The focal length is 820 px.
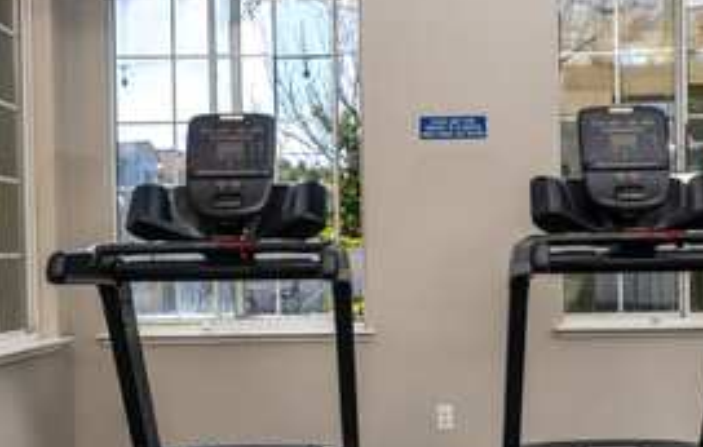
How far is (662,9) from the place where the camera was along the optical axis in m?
4.20

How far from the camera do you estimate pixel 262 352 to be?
4.13 m

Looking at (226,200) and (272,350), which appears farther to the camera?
(272,350)

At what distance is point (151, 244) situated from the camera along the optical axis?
3.16 meters

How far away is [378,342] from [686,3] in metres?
2.37

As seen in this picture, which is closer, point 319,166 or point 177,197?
point 177,197

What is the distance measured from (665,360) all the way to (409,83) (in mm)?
1904

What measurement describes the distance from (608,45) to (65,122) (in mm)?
2799

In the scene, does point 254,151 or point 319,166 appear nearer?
point 254,151

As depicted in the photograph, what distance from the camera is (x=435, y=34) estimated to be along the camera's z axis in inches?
162

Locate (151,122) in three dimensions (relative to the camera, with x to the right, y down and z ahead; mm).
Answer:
(-1012, -509, 4337)

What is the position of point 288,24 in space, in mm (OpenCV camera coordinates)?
(-311, -1020, 4324)

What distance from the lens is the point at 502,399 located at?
3.97 m

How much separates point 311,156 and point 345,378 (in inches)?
52.1

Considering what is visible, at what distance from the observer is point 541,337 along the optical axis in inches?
159

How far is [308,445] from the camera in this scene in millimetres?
3706

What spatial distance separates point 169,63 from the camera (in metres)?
4.36

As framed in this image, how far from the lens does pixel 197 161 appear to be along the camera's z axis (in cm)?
323

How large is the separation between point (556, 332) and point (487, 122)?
1.11 meters

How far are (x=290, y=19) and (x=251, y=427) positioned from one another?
210cm

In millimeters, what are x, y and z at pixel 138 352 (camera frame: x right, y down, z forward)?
(-904, 562, 3575)
